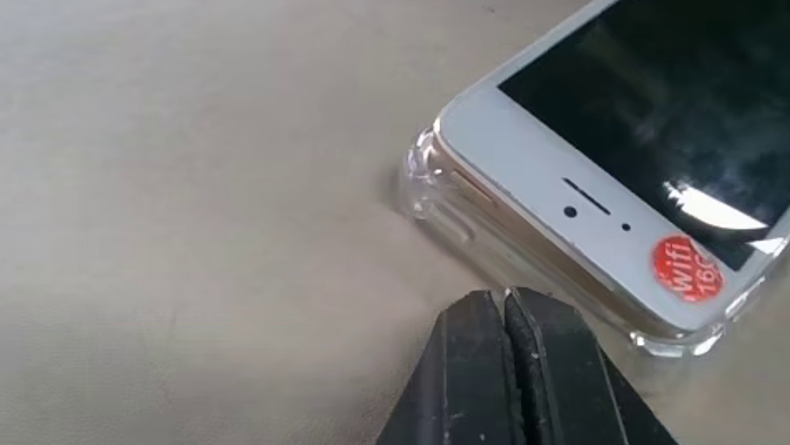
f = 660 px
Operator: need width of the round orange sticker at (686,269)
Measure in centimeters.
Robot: 1.2 centimeters
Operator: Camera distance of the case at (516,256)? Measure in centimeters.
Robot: 10.9 centimeters
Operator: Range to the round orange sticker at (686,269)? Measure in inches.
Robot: 4.1 inches
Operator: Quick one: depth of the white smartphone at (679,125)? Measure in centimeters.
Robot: 11.9 centimeters
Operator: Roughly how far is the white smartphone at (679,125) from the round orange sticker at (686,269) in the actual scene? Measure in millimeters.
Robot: 31 millimeters
